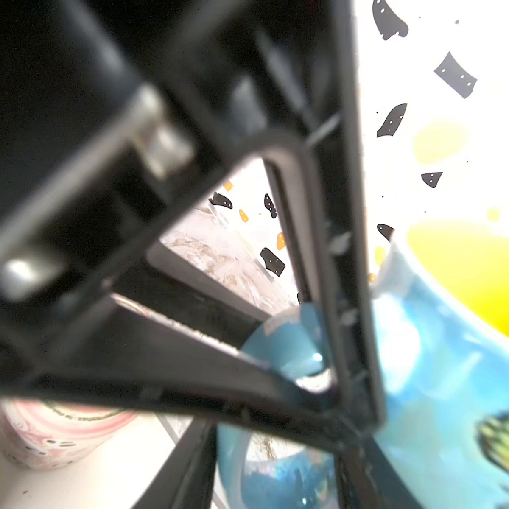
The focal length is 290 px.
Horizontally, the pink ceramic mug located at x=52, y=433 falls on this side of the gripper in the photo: left
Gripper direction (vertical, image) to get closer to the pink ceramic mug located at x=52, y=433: down.
